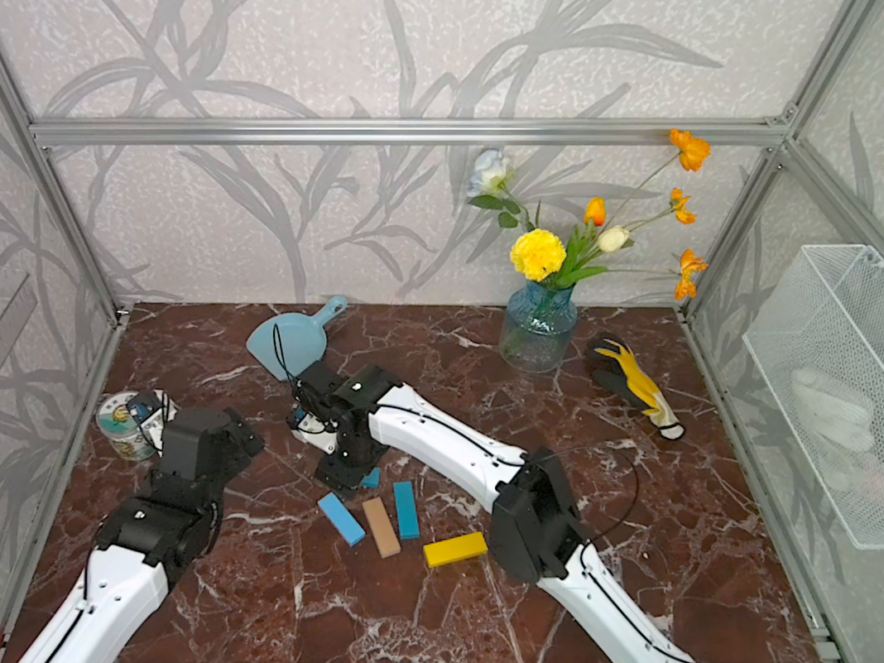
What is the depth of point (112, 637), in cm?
48.9
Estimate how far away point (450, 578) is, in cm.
88.9
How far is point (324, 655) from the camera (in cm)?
82.2
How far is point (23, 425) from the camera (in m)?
0.988
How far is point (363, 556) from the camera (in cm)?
91.2
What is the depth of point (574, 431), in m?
1.052
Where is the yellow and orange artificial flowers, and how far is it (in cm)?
(554, 243), 88.7 cm
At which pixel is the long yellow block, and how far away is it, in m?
(439, 552), 0.911 m
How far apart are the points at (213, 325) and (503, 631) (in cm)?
76.3
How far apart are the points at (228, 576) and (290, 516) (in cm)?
12.5
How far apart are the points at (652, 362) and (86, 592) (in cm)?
102.0
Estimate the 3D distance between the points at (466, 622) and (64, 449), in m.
0.750
